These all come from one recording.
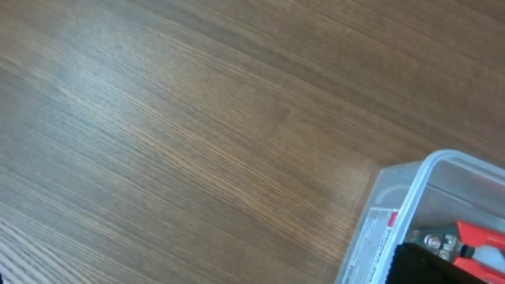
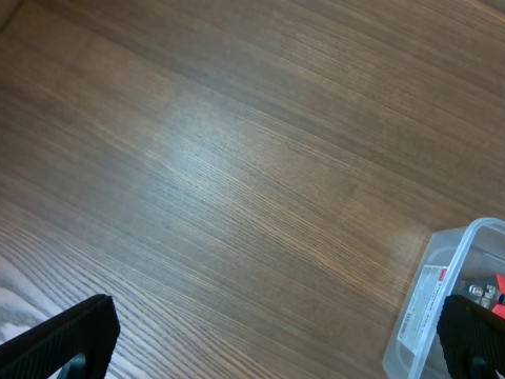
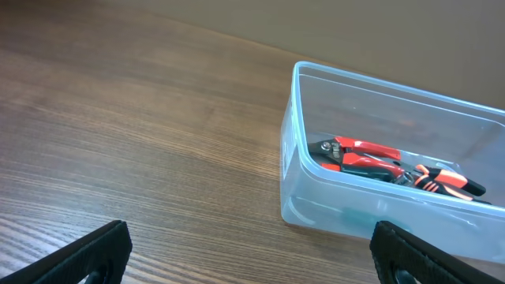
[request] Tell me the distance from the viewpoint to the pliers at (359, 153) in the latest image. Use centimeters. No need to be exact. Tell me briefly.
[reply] The depth is 36 centimetres.
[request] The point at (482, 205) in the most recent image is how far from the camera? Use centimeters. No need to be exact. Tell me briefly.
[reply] Approximately 21 centimetres.
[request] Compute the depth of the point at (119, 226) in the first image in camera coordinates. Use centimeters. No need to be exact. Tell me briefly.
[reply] 37 centimetres from the camera.
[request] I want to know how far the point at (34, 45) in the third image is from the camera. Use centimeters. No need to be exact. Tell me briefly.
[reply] Close to 40 centimetres.
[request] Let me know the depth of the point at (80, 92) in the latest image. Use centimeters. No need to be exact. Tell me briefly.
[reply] Roughly 34 centimetres.
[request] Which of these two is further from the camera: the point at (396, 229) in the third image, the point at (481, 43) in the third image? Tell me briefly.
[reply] The point at (481, 43) in the third image is more distant.
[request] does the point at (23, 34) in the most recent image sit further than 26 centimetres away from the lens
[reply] yep
